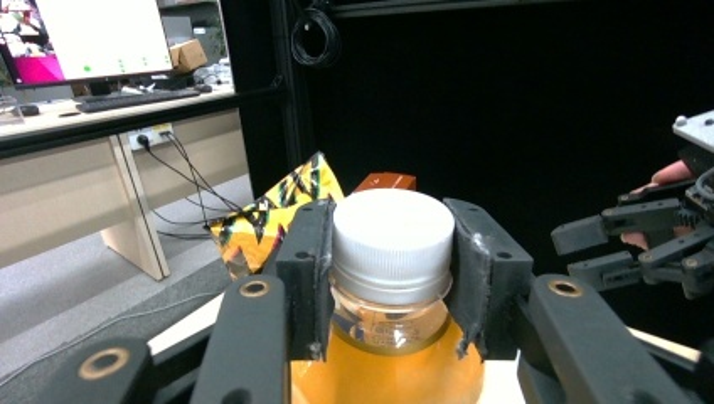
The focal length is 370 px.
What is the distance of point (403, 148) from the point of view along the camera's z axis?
4.002 feet

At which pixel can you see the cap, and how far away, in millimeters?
(391, 231), 84 millimeters

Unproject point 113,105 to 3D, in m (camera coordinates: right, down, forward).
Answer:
(-0.932, -0.373, 1.391)

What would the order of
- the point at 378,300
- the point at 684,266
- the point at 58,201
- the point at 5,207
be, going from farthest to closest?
the point at 58,201 > the point at 5,207 > the point at 684,266 > the point at 378,300

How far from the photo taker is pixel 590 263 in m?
0.262

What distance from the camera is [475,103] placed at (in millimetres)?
1038

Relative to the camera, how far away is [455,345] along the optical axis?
0.290 feet

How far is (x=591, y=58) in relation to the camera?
85.5 cm

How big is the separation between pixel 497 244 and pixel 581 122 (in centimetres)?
100.9

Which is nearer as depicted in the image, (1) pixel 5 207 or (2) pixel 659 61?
(2) pixel 659 61

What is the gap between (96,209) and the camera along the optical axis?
1.359 m

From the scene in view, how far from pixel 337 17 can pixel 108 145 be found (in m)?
0.953

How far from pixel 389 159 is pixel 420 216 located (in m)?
1.190

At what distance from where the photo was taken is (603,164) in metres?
0.915

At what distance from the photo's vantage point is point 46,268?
5.708 ft

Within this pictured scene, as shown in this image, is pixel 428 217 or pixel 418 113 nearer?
pixel 428 217

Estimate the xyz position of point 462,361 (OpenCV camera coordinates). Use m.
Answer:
(0.025, 0.038, 0.088)

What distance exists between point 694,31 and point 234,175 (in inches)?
66.76
